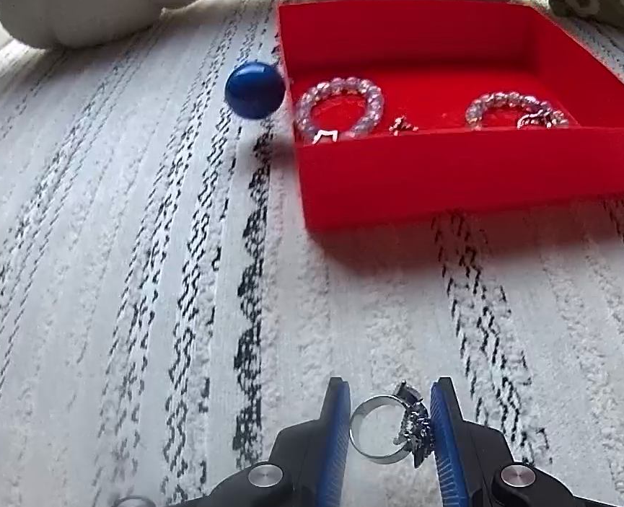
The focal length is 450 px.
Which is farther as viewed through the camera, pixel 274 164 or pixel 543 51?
pixel 543 51

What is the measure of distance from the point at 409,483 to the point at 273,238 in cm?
12.4

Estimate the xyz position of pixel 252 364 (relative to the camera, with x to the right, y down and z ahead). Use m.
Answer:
(-0.024, 0.043, 0.169)

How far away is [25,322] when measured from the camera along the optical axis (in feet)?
0.626

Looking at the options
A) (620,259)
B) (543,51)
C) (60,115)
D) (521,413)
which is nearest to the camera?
(521,413)

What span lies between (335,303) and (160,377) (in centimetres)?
8.0

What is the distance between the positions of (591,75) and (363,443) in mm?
267

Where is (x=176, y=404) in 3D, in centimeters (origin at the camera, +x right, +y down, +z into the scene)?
(-5.4, 5.7, 16.0)

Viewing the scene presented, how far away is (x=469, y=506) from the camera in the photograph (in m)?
0.067

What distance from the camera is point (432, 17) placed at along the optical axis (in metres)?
0.288

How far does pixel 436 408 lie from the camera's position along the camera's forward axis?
106 millimetres

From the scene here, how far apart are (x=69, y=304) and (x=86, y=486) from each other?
0.294 ft

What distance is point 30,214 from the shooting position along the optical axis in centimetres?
24.3

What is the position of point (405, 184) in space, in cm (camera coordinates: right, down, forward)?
(4.0, -3.0, 18.9)

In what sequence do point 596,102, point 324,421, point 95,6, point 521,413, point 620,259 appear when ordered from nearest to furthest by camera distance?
point 324,421 → point 521,413 → point 620,259 → point 596,102 → point 95,6

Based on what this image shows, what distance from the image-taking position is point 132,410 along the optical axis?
0.160 metres

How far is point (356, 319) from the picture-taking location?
0.178 m

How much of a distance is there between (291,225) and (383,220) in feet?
0.145

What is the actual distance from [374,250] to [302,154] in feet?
0.189

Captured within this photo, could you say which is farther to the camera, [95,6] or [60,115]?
[95,6]

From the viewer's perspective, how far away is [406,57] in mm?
308

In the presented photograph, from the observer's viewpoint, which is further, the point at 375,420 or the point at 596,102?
the point at 596,102

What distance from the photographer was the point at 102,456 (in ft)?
0.484
